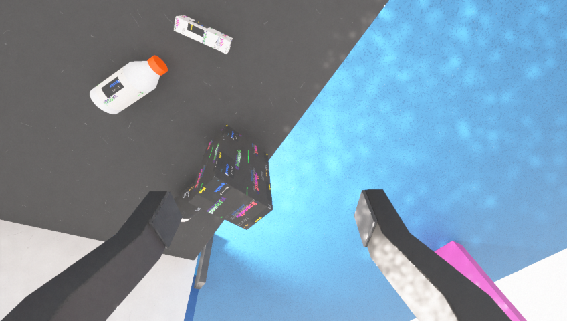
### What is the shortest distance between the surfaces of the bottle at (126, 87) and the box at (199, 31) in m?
0.063m

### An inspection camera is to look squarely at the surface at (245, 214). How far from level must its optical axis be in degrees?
90°

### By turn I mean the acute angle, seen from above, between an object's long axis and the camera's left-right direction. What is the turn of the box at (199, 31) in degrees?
25°

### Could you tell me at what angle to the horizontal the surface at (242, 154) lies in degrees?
90°

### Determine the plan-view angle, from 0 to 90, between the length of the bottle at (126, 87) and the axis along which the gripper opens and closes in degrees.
27°

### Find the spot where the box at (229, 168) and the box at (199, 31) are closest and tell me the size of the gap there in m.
0.155m

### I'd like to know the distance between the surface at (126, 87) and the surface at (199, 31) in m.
0.163m

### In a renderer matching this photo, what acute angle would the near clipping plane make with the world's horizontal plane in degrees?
37°

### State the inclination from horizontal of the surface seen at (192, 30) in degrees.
0°

